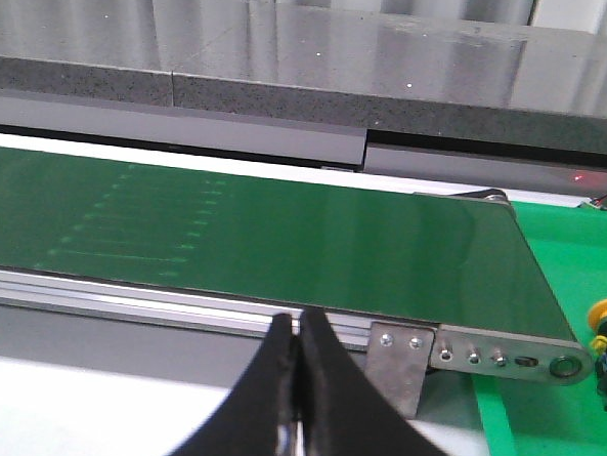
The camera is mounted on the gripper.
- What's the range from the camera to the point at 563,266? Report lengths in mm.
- 461mm
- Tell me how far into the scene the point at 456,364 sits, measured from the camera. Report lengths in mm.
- 280mm
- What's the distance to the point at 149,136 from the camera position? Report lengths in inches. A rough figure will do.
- 23in
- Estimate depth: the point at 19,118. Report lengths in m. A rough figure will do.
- 0.60m
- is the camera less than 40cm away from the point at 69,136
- no
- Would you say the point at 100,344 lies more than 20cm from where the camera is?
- yes
